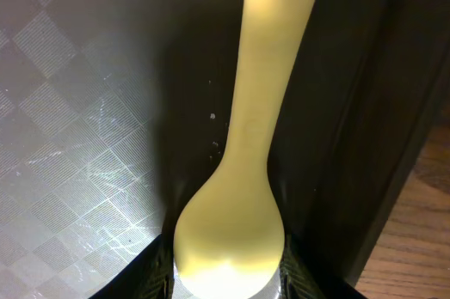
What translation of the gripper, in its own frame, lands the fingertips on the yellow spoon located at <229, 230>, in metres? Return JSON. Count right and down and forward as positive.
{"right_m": 0.003, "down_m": -0.016, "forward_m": -0.006}
